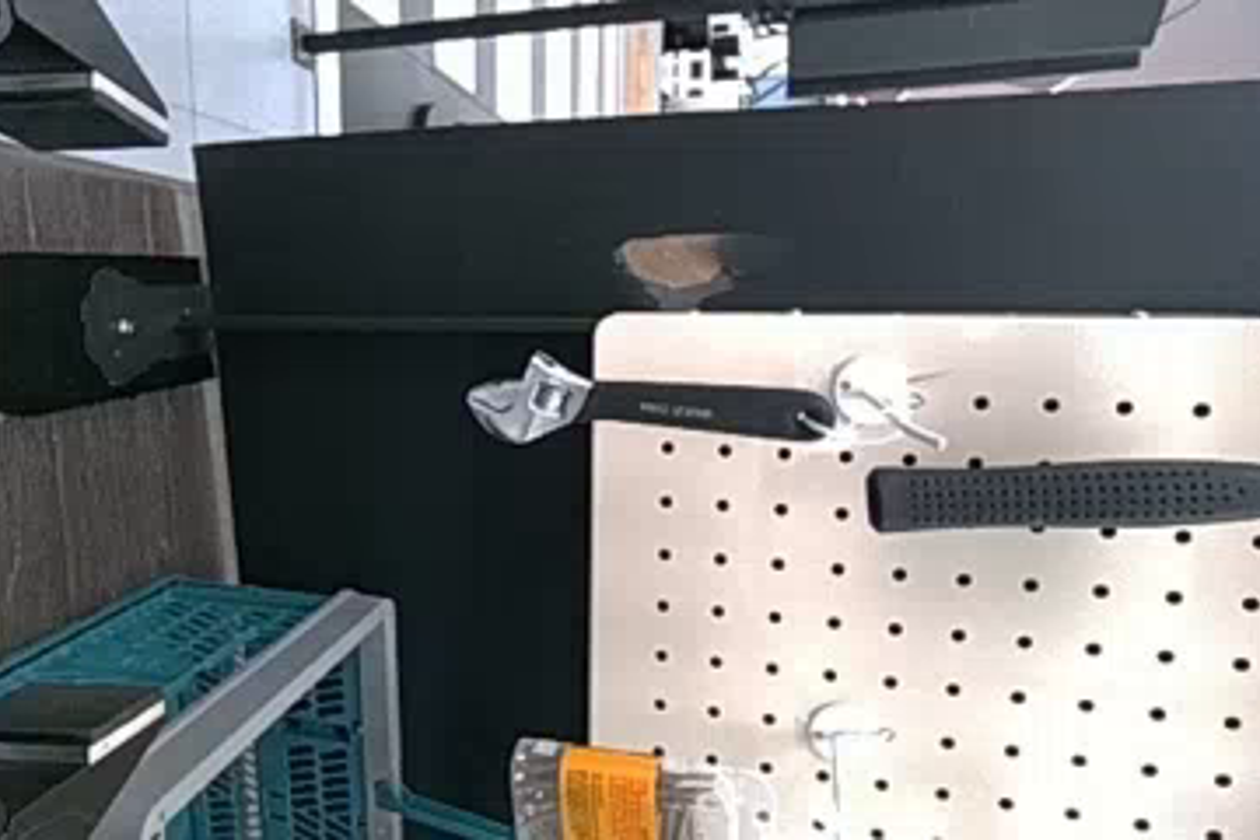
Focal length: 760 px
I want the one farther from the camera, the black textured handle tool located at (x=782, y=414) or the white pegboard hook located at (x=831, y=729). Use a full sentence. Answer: Between the black textured handle tool located at (x=782, y=414) and the white pegboard hook located at (x=831, y=729), the greater distance from the camera belongs to the white pegboard hook.
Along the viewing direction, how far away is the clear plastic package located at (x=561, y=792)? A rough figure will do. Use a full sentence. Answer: The range from the camera to the clear plastic package located at (x=561, y=792) is 0.34 m.
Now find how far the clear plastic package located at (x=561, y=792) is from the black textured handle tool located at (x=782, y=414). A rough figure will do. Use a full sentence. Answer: The real-world distance between the black textured handle tool located at (x=782, y=414) and the clear plastic package located at (x=561, y=792) is approximately 0.19 m.
